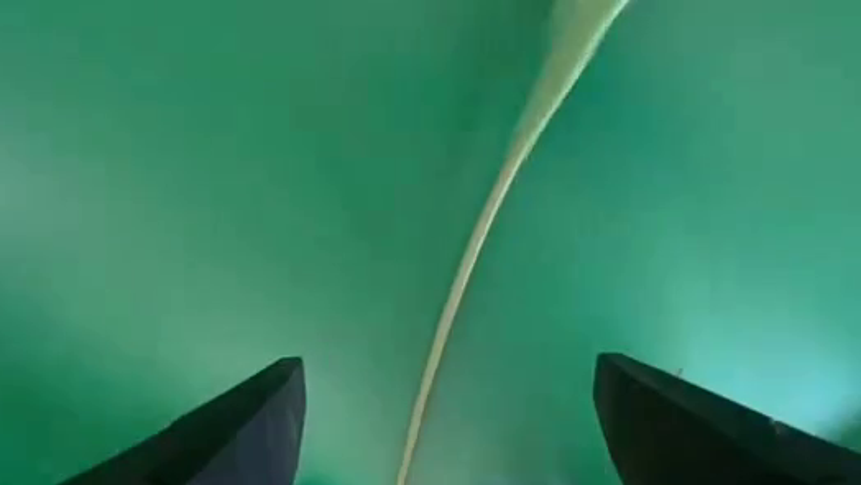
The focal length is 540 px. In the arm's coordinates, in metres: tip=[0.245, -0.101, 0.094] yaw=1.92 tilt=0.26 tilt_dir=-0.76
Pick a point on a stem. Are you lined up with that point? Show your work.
Stem: at (469, 263)
Going straight down, the gripper lands at: (484, 223)
Error right in the image ≈ -0.004 m
Error up in the image ≈ -0.017 m
Image right, in the arm's axes = (cos(yaw), sin(yaw)) = (cos(1.92), sin(1.92)) = (-0.342, 0.940)
Image up, in the arm's axes = (-sin(yaw), cos(yaw)) = (-0.940, -0.342)
Move = error right × image right + error up × image up = -0.004 × (-0.342, 0.940) + (-0.017) × (-0.940, -0.342) = (0.017, 0.002) m
Target = tip + move = (0.245, -0.101) + (0.017, 0.002) = (0.262, -0.099) m
Length of the move = √(0.017² + 0.002²) = 0.017 m
Lined up (within 0.02 m)? 0.017 < 0.02, so yes
